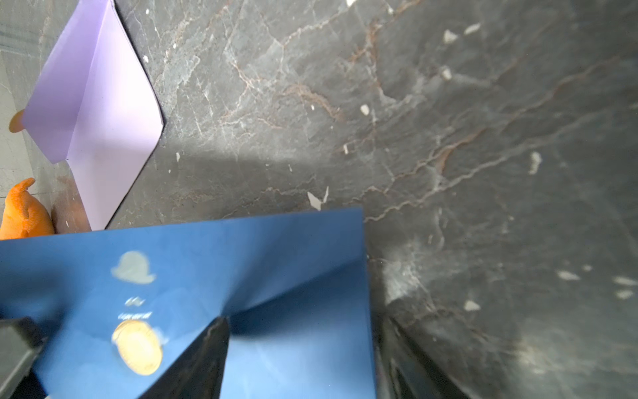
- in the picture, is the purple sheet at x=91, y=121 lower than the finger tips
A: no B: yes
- A
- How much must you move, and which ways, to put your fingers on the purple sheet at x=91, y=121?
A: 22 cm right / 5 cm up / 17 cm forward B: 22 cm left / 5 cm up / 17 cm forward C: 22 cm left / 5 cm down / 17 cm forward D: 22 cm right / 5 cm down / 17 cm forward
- B
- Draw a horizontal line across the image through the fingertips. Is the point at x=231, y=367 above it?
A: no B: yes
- A
